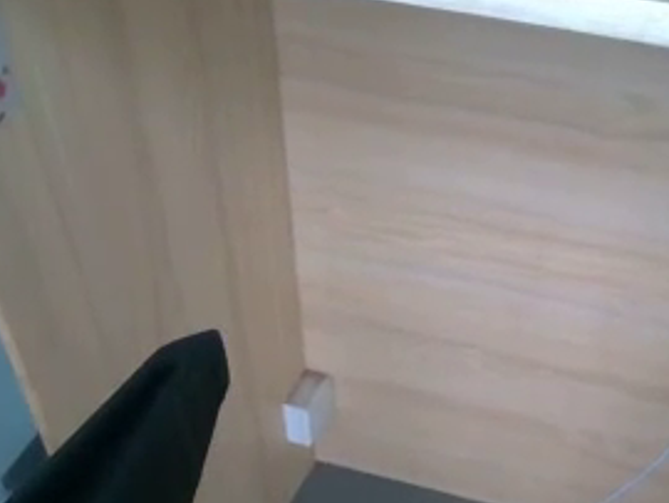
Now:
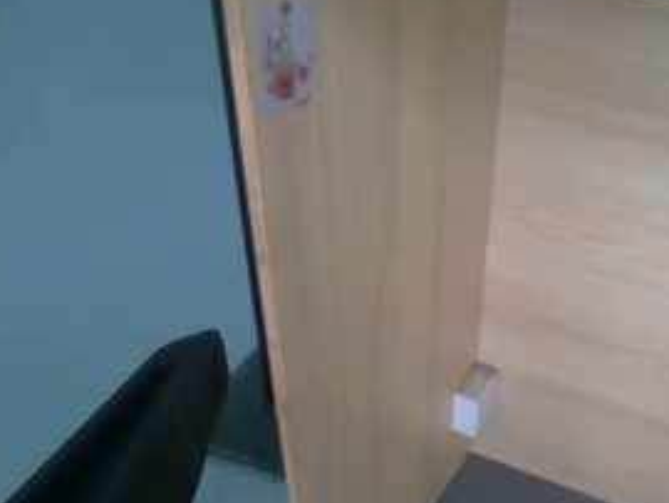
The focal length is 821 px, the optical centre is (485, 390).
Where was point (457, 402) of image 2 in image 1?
[287, 413]
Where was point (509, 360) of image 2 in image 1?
[337, 364]
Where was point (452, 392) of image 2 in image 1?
[280, 404]
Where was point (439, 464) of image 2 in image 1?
[279, 477]
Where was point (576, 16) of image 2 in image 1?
[343, 11]
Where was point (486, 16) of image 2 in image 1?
[245, 14]
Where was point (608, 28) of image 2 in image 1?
[376, 22]
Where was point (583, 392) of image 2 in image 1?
[416, 390]
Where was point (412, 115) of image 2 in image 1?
[162, 122]
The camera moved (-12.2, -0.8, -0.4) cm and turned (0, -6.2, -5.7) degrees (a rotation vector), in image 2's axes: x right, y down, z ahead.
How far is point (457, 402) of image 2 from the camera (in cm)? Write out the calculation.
Match in image 1: (287, 413)
Lens distortion: small
Without the rotation = (287, 413) rotated by (0, 6.2, 5.7) degrees = (378, 398)
Disparity in x = 378 - 457 = -79 px
Pixels from centre = 378 - 485 = -107 px
Depth = (focal length * move right - pixels from centre * move ahead) / disparity = (821 * (-12.2) - (-107) * (-0.4)) / (-79) = (-10016.2 - 42.8) / (-79) = -10059 / (-79) = 127.3 cm
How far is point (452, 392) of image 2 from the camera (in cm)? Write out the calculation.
Match in image 1: (280, 404)
Lens distortion: small
Without the rotation = (280, 404) rotated by (0, 6.2, 5.7) degrees = (372, 388)
Disparity in x = 372 - 452 = -80 px
Pixels from centre = 372 - 485 = -113 px
Depth = (focal length * move right - pixels from centre * move ahead) / disparity = (821 * (-12.2) - (-113) * (-0.4)) / (-80) = (-10016.2 - 45.2) / (-80) = -10061.4 / (-80) = 125.8 cm
